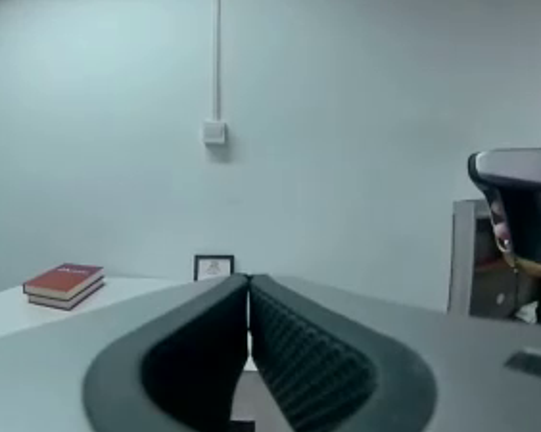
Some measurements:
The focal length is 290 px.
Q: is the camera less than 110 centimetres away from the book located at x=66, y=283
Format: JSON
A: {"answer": true}
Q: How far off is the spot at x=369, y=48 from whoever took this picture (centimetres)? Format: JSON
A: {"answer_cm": 109.0}
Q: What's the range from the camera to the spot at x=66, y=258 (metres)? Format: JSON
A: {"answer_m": 1.109}
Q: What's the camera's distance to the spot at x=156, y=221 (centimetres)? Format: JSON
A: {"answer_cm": 111.9}
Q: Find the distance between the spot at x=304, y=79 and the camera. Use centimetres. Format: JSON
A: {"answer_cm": 108.7}
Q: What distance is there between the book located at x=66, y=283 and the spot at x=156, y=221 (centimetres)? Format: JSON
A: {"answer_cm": 40.8}
